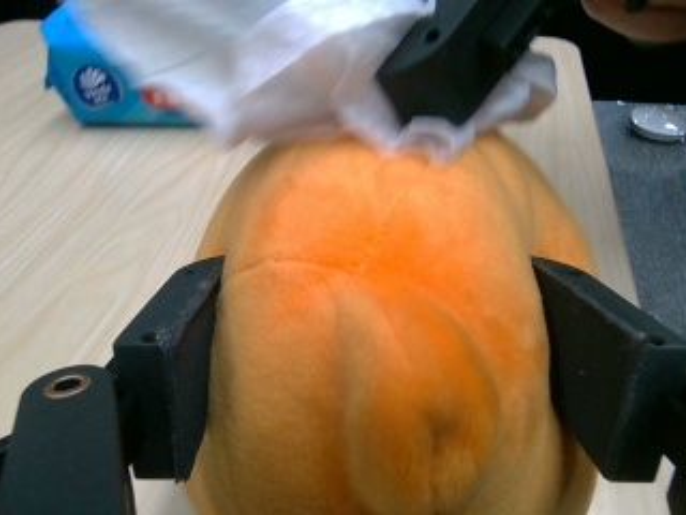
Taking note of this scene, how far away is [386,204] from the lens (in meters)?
0.078

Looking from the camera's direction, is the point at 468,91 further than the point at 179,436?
Yes

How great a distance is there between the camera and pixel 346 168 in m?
0.081

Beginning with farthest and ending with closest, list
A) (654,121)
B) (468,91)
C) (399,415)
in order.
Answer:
(654,121) → (468,91) → (399,415)

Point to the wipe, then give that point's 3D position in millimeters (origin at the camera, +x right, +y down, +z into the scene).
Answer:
(309, 65), at (-6, -34, 83)

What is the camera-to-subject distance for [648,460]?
70 mm

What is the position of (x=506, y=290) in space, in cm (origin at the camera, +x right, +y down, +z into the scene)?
(2.7, 0.5, 7.7)

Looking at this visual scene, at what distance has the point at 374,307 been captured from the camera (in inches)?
2.80

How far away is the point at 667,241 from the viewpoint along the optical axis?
114.7 centimetres

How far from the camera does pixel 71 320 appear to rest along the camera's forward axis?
0.675 ft

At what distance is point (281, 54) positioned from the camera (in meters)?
0.080

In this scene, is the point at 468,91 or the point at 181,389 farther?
the point at 468,91

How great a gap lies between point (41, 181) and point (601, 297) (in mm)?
316

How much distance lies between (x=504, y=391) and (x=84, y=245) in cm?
23.4

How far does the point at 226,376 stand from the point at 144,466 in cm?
1.8

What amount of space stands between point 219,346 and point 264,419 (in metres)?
0.015

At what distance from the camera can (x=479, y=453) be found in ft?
0.226

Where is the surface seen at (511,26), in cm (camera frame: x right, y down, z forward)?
(3.1, -4.3, 8.6)
